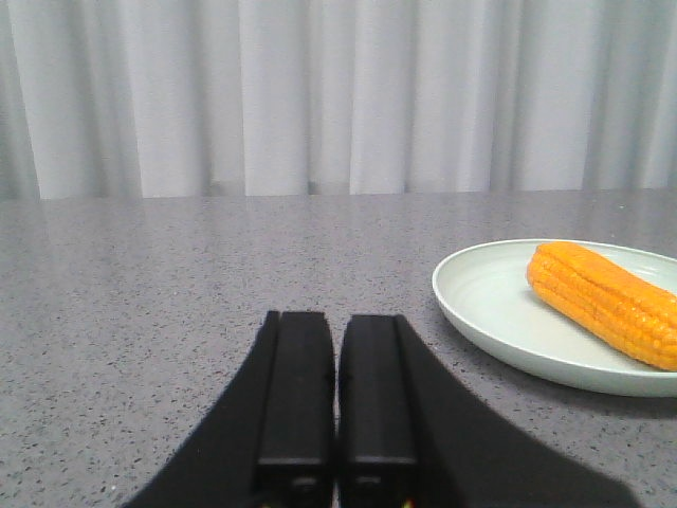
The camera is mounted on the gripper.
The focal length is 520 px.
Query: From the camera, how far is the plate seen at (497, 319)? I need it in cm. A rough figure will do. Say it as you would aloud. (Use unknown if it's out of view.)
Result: thirty-five centimetres
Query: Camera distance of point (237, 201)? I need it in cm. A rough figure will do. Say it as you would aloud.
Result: seventy centimetres
